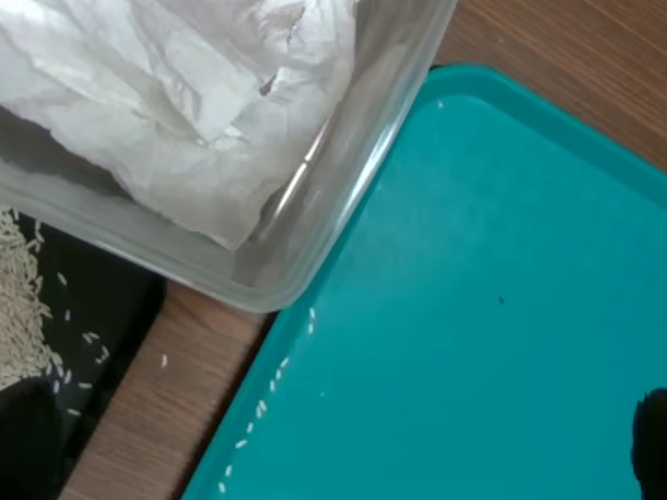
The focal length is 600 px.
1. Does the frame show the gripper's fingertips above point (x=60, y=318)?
no
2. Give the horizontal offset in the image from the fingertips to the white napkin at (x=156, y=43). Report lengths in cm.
8.0 cm to the left
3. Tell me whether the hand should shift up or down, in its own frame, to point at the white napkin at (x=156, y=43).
up
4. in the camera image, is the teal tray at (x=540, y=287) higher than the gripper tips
yes
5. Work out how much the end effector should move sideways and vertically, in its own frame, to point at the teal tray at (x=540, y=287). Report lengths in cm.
11.2 cm to the right / 13.0 cm down
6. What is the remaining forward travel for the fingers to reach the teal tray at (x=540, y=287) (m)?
approx. 0.225 m
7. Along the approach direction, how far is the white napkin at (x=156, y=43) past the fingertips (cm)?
approx. 18.2 cm
